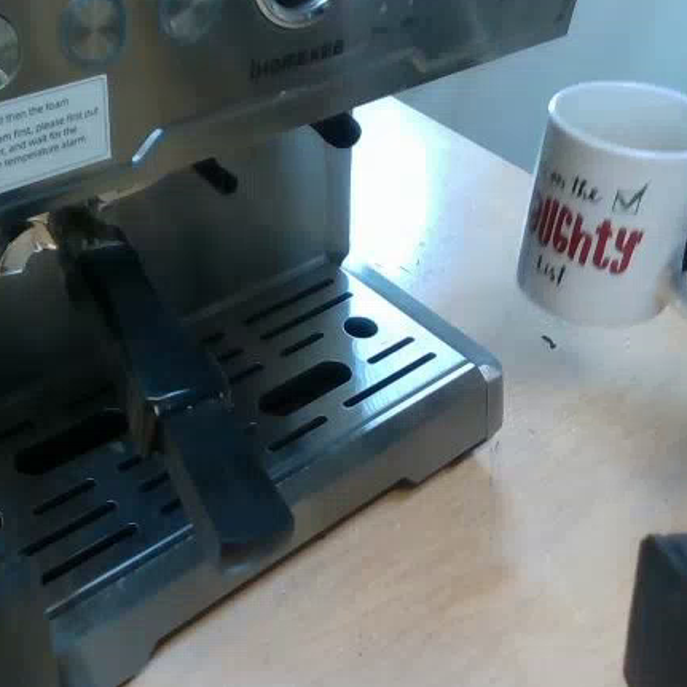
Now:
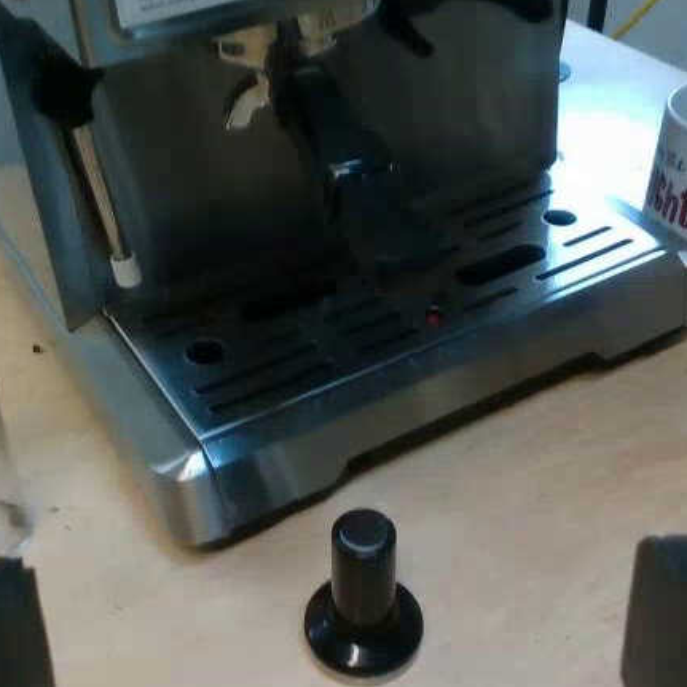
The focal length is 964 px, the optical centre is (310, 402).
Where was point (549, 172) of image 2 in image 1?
[344, 270]
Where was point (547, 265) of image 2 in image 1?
[354, 388]
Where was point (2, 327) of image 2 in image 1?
out of view
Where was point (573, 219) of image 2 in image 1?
[374, 329]
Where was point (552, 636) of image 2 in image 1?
out of view
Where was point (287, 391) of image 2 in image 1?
[83, 571]
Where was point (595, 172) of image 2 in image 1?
[379, 250]
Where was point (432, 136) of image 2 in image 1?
[225, 243]
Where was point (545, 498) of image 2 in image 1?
[368, 651]
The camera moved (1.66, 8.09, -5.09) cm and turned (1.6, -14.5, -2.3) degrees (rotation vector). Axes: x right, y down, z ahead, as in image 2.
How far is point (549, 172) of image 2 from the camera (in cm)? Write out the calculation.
Match in image 1: (344, 270)
Lens distortion: small
With the camera's turn undone = (344, 270) rotated by (-1.6, 14.5, 2.3) degrees = (600, 299)
Disparity in y = 299 − 172 = 127 px
Pixels from centre = 299 − 402 = -103 px
Depth = (focal length × move down − pixels from centre × move ahead) ÷ disparity = (964 × 8.09 − (-103) × (-5.09)) ÷ 127 = (7798.76 − 524.27) ÷ 127 = 7274.49 ÷ 127 = 57.3 cm
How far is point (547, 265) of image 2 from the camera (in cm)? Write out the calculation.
Match in image 1: (354, 388)
Lens distortion: small
With the camera's turn undone = (354, 388) rotated by (-1.6, 14.5, 2.3) degrees = (607, 422)
Disparity in y = 422 − 265 = 157 px
Pixels from centre = 422 − 402 = 20 px
Depth = (focal length × move down − pixels from centre × move ahead) ÷ disparity = (964 × 8.09 − 20 × (-5.09)) ÷ 157 = (7798.76 − (-101.8)) ÷ 157 = 7900.56 ÷ 157 = 50.3 cm
